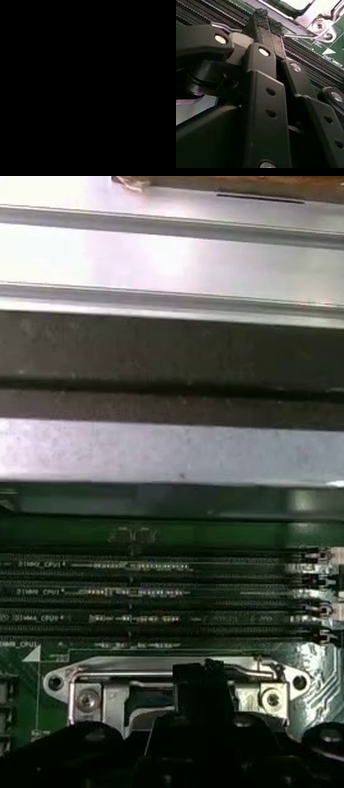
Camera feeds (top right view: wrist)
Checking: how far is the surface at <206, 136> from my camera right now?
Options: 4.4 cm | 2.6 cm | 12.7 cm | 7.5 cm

7.5 cm

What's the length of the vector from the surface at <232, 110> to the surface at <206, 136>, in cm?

1.5 cm.

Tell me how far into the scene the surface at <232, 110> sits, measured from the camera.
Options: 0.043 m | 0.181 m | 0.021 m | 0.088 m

0.088 m

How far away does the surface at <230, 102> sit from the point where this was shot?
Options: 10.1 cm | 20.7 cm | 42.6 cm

10.1 cm

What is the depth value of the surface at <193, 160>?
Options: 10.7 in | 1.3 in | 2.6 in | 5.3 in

2.6 in

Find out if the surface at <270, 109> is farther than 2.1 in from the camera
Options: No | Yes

Yes

